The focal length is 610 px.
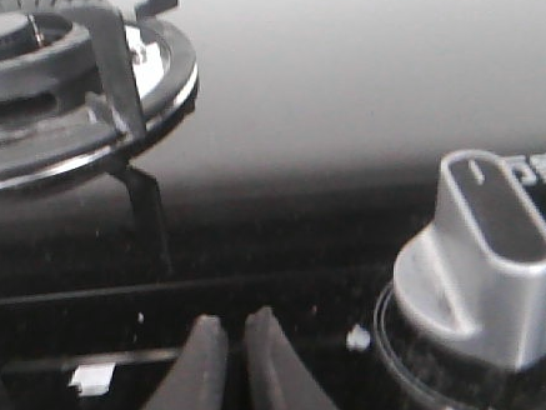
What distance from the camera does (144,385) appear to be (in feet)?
0.520

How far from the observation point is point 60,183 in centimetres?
24.6

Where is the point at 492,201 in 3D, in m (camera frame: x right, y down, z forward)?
(0.053, -0.001, 0.152)

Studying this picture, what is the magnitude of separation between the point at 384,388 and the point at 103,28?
161 mm

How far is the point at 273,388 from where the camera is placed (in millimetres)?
77

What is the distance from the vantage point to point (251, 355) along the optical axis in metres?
0.089

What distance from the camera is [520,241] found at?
0.462 feet

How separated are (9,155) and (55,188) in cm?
2.5

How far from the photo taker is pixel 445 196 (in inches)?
6.32

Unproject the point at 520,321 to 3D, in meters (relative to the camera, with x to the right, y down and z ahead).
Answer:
(0.055, 0.026, 0.141)

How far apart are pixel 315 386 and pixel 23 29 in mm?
271

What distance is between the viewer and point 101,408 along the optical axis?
154 mm

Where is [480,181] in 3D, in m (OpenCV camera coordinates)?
(0.052, -0.006, 0.157)

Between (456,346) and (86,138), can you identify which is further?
(86,138)

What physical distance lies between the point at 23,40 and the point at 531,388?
0.260 metres

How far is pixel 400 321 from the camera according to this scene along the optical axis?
0.169m

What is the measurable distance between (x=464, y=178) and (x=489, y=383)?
5.0 cm

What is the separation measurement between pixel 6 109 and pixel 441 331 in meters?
0.210

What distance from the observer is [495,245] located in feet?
0.462
